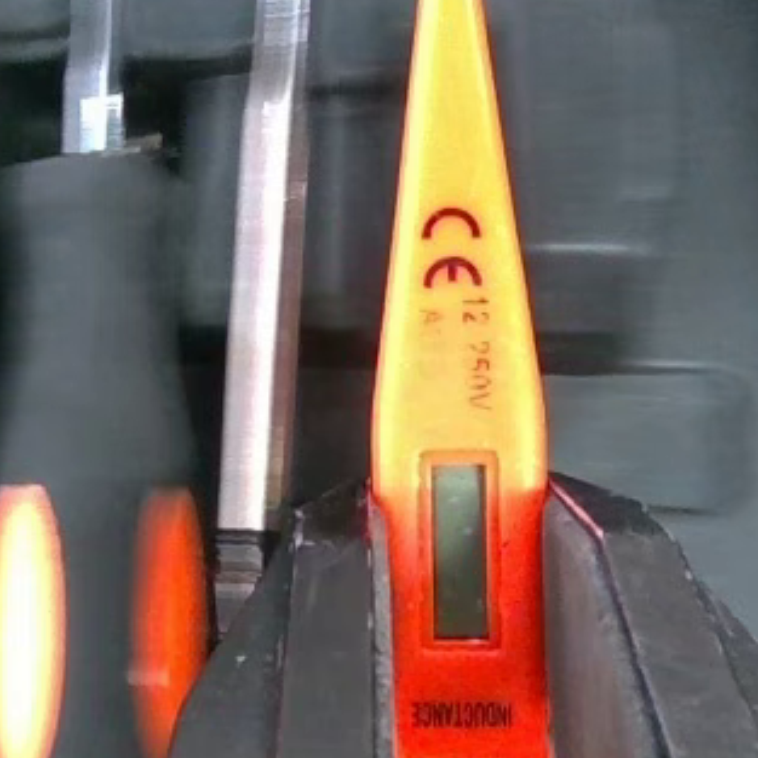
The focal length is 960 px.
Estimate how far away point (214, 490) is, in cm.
10.7
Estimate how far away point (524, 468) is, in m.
0.092
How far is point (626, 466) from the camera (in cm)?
12.0
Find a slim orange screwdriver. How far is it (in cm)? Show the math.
Position in the image: (451, 434)
Endpoints: (371, 477), (548, 476)
Size in pixels = sqrt((548 - 371)^2 + (477 - 476)^2) = 177 px
Real size: about 1.7 cm
Distance from the camera = focal length * real size / size in pixels = 960 * 1.7 / 177 = 9.2 cm
